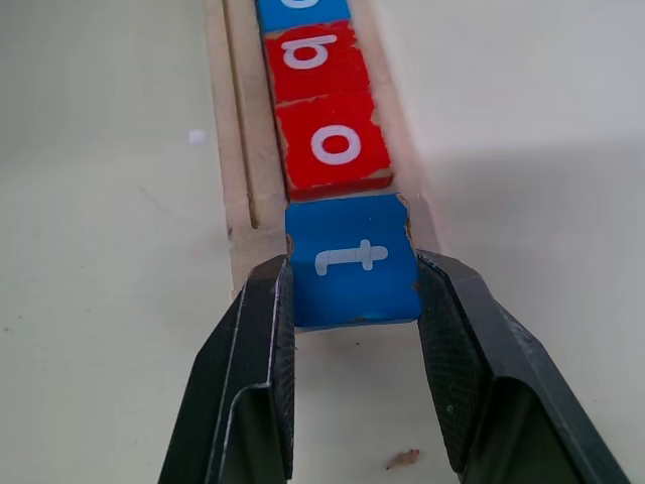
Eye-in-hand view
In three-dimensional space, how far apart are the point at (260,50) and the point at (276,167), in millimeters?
Roughly 48 mm in a straight line.
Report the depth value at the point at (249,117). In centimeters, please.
The point at (249,117) sits about 13.5 cm away.
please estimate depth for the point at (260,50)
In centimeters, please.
Close to 14.3 cm.
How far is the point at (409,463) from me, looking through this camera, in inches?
Roughly 3.8 in.
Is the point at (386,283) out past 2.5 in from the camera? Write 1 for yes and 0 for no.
1
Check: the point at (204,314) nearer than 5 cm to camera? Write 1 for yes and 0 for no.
0
